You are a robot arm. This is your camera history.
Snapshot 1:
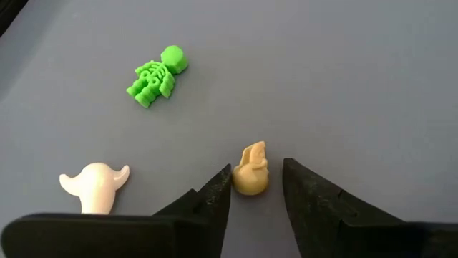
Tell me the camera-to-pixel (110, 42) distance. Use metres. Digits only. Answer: 0.133
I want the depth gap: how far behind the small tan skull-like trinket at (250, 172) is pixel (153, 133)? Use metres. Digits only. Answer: 0.021
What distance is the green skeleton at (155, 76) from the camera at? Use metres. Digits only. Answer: 0.115
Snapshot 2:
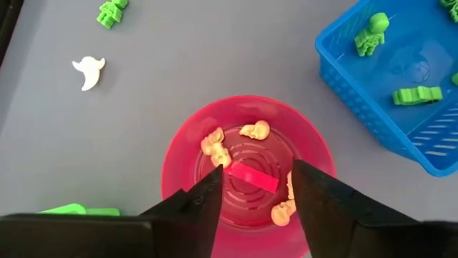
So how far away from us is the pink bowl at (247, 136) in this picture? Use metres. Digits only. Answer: 0.197
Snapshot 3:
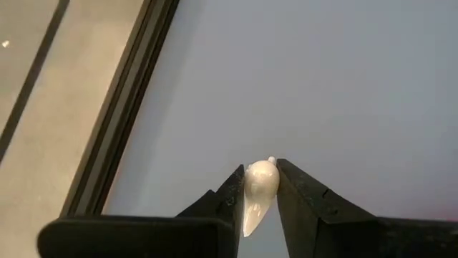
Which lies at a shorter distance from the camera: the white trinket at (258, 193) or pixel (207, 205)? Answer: pixel (207, 205)
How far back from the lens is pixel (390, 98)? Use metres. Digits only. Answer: 0.169
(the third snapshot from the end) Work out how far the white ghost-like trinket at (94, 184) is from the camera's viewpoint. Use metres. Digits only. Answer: 0.099
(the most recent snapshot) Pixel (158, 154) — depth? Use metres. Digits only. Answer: 0.189
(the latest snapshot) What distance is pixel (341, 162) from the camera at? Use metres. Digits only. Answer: 0.166
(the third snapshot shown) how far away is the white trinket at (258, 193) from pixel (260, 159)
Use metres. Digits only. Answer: 0.086
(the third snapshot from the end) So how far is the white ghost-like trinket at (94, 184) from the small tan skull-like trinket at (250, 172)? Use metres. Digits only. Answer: 0.067
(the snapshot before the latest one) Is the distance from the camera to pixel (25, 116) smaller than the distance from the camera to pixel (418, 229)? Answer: no
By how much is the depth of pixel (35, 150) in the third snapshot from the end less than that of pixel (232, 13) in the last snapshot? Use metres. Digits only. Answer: 0.086
